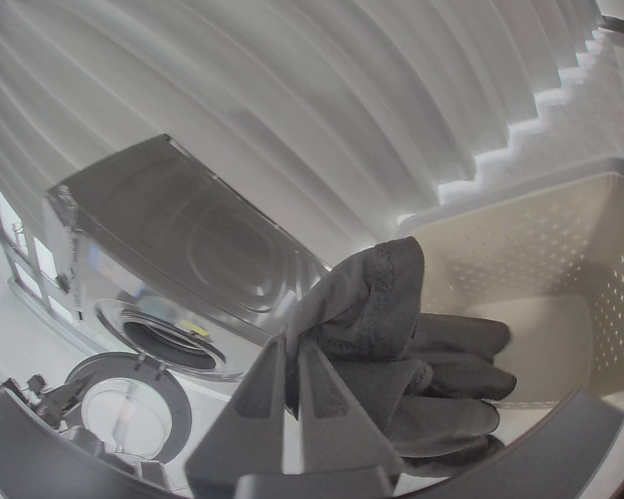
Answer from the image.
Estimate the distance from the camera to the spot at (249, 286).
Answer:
44.0 cm
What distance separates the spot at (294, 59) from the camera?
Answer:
40.8 cm
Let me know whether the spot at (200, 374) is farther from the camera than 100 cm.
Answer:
no
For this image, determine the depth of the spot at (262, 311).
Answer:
42.9 cm
